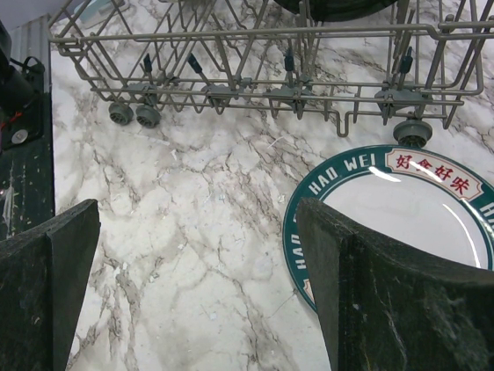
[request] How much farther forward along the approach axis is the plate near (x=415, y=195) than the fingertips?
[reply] About 10.9 centimeters, forward only.
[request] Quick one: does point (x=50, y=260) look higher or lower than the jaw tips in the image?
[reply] Point (x=50, y=260) is lower in the image.
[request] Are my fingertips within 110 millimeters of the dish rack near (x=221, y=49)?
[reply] no
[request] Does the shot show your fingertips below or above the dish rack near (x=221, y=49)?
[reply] The fingertips appear below the dish rack near (x=221, y=49) in the shot.
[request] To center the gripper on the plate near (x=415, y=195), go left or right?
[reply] Right.
